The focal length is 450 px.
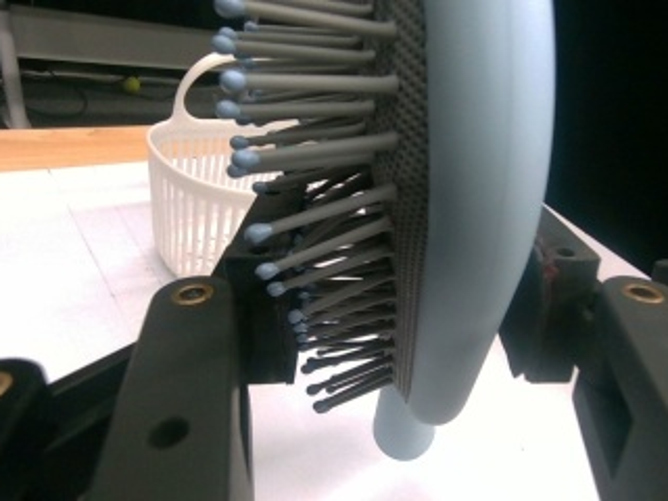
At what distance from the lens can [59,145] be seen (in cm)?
44.1

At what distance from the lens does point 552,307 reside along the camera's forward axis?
0.268 ft

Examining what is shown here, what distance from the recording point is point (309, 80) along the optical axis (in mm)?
72

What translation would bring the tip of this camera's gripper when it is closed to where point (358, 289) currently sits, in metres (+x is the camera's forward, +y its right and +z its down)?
(-0.019, -0.009, 0.012)

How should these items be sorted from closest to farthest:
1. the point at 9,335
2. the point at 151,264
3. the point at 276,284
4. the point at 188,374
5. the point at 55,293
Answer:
the point at 188,374, the point at 276,284, the point at 9,335, the point at 55,293, the point at 151,264

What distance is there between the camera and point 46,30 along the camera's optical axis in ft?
4.636

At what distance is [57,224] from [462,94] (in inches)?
13.79

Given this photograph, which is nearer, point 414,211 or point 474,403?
point 414,211

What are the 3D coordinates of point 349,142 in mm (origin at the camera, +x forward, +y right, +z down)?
(75, 3, -18)

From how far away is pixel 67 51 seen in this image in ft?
4.838

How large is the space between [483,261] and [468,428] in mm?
262

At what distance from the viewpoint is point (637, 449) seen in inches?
2.33

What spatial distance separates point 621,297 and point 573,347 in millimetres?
16

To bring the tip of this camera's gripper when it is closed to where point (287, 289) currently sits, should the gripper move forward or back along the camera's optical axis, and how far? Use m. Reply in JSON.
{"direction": "back", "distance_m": 0.023}

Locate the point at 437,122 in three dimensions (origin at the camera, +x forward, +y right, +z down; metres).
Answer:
(0.060, 0.014, -0.017)

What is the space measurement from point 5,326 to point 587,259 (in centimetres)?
29.8

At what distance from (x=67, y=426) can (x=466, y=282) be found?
0.208 ft

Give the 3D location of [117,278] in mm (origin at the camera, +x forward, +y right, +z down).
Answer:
(313, -143, 19)

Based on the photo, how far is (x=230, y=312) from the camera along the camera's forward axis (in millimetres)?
75

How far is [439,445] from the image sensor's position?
27.7cm

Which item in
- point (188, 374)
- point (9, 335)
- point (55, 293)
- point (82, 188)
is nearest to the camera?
point (188, 374)

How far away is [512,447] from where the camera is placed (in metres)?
0.289

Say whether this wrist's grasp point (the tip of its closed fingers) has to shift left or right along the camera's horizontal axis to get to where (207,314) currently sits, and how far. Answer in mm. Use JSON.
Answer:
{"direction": "left", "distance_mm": 34}

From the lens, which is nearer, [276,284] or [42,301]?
[276,284]

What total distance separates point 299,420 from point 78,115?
178.4cm

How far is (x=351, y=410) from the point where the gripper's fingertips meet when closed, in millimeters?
202

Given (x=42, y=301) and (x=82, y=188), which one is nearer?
(x=42, y=301)
